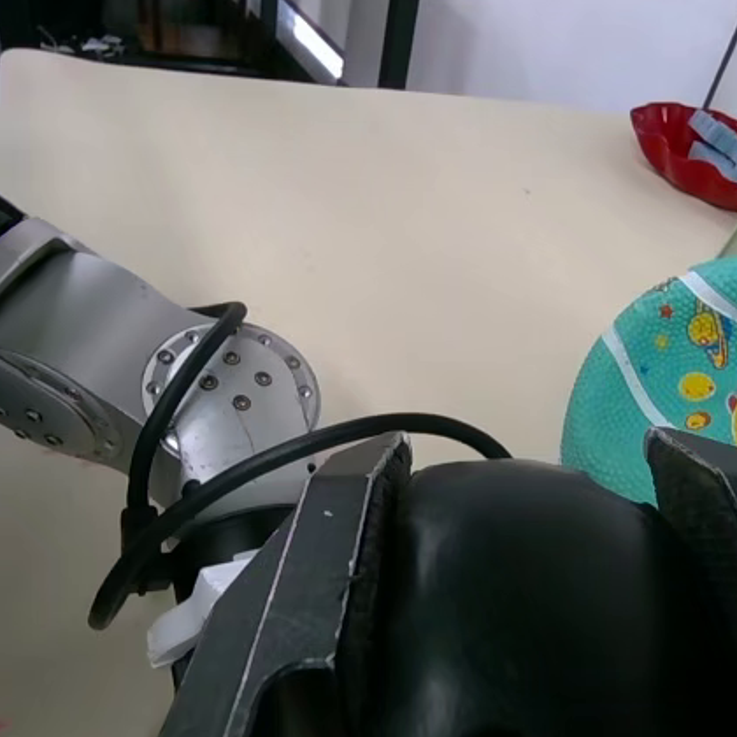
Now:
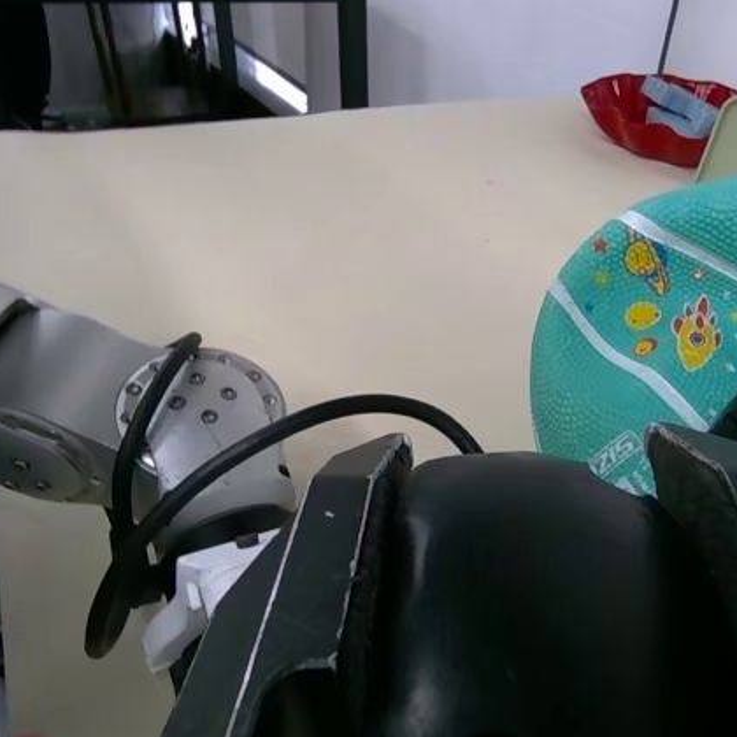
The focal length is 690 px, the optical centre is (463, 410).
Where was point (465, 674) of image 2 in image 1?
on the gripper
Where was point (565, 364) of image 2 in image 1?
[610, 420]
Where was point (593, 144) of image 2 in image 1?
[633, 170]
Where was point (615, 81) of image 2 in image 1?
[664, 109]
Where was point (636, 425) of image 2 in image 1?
hidden
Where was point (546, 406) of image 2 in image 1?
[582, 459]
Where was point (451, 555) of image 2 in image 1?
on the gripper
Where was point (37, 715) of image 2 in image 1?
[4, 702]
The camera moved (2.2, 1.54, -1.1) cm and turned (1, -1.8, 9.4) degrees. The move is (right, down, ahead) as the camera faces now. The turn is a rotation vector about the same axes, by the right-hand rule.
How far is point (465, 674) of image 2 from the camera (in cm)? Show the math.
In image 1: it moves with the camera, so can't triangulate
Depth: about 6.4 cm
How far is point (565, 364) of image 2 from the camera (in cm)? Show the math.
In image 1: (610, 420)
Lens distortion: small
Without the rotation = (610, 420) rotated by (-1, 1.8, -9.4) degrees = (633, 406)
Shift in x = 633 - 565 = 68 px
Pixels from centre = 633 - 463 = 170 px
Depth = (focal length * move right - pixels from centre * move ahead) / shift = (690 * 2.2 - 170 * (-1.1)) / 68 = (1518 - (-187)) / 68 = 1705 / 68 = 25.1 cm
